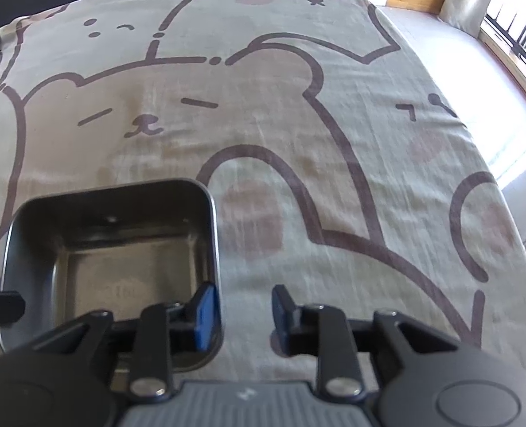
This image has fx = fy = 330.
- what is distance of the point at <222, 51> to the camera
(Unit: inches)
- Maybe 12.7 inches.
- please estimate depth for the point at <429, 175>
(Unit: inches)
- That's 10.2 inches.
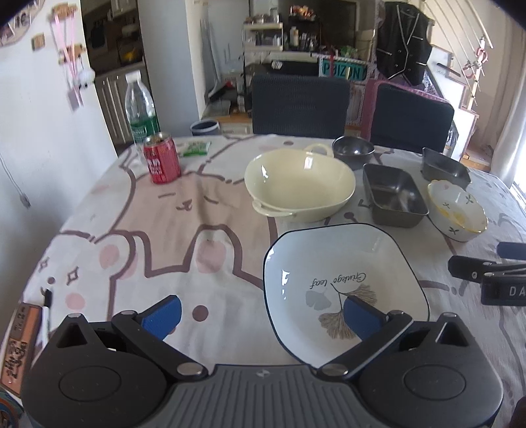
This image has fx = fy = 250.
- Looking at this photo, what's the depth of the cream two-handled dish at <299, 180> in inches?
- Roughly 17.6 inches.
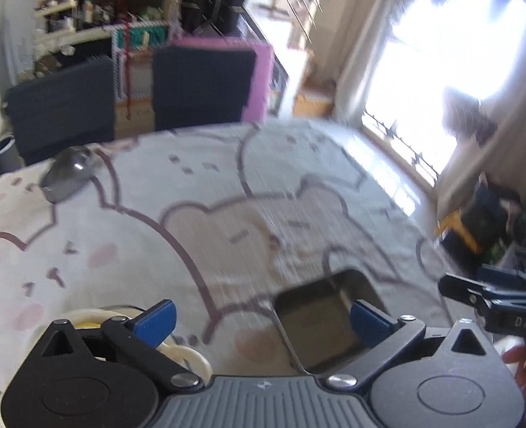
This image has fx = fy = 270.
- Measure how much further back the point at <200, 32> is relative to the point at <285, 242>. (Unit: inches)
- 43.9 inches more distance.
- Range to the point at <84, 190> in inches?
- Somewhere near 15.3 inches.
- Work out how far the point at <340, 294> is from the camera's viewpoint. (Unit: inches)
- It's 13.9 inches away.
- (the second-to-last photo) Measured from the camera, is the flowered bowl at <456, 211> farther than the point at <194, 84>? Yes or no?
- No.
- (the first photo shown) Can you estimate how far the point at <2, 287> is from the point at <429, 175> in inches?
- Best guess: 12.9 inches.
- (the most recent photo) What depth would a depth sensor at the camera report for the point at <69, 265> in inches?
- That's 11.5 inches.
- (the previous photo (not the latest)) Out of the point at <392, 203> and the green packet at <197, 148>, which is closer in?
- the point at <392, 203>
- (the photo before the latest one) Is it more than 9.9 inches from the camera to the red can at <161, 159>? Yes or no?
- Yes.
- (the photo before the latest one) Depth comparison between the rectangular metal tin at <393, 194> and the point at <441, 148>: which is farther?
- The point at <441, 148>, I'd say.
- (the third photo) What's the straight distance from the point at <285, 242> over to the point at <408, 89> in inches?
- Roughly 106.2 inches.
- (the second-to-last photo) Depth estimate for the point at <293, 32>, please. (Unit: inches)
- 56.6 inches from the camera.
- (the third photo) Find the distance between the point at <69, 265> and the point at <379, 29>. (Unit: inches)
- I'd say 115.4 inches.
